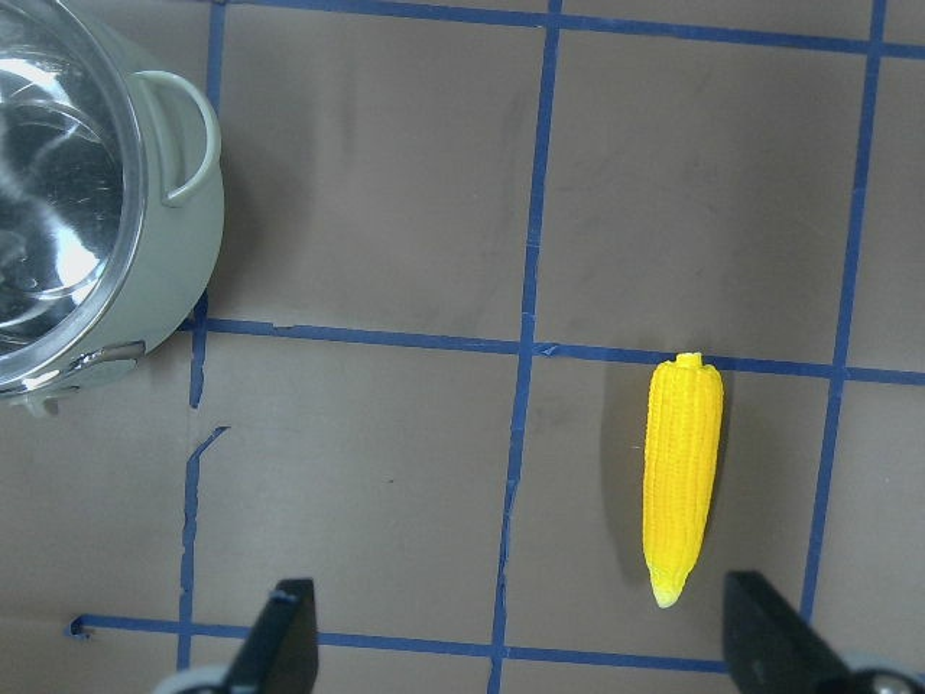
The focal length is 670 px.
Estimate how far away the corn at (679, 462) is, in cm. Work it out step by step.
True size ≈ 18.5 cm
Opposite edges: (668, 607), (689, 353)
Size in the image = √((689 - 668)² + (607 - 353)²) = 255 px
Distance = focal length × true size / size in the image = 670 × 18.5 / 255 = 48.6 cm
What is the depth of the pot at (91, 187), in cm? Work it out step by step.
True size ≈ 20.9 cm
Opposite edges: (112, 31), (112, 379)
Size in the image = 379 - 31 = 348 px
Distance = focal length × true size / size in the image = 670 × 20.9 / 348 = 40.2 cm
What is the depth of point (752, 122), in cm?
48.4
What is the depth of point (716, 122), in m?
0.48
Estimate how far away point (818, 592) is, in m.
0.51
